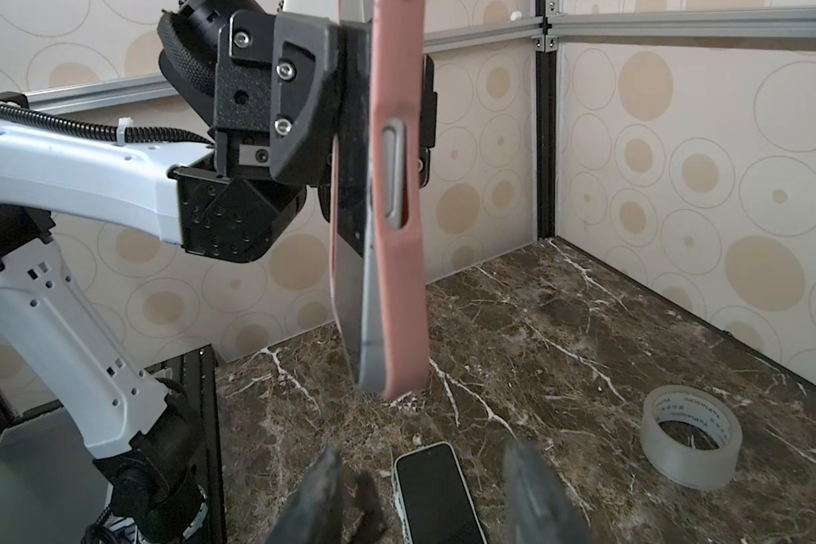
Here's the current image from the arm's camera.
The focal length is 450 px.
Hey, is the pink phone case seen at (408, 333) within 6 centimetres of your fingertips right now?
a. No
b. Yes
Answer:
b.
